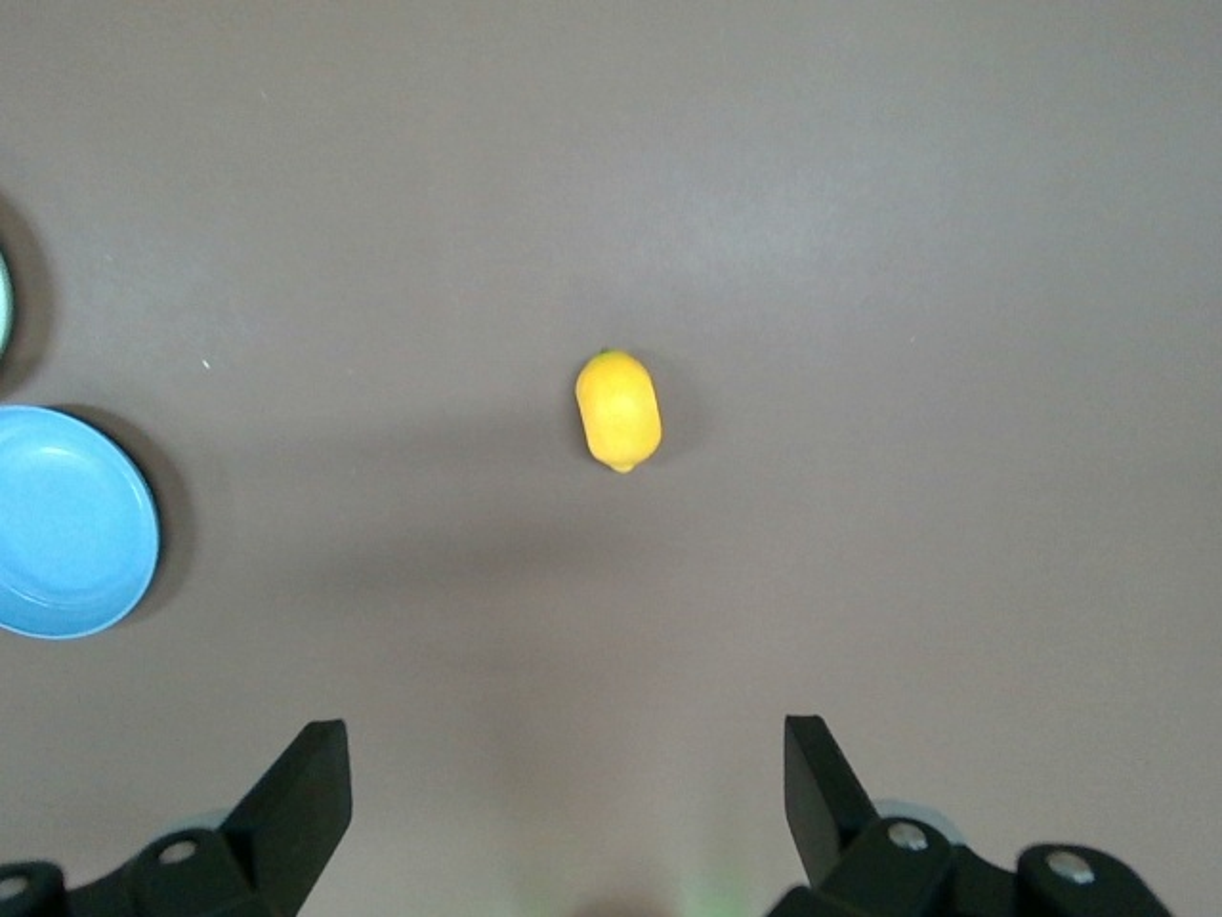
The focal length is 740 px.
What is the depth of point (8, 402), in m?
0.605
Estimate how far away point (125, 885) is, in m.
0.099
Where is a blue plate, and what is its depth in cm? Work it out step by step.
Pixel: (67, 522)
Edges: (81, 421), (81, 637)
Span in pixels = 637 - 421 = 216 px
Physical span ≈ 18.2 cm
Distance = focal length * physical span / span in pixels = 740 * 18.2 / 216 = 62.4 cm
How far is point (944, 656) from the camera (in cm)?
62.0
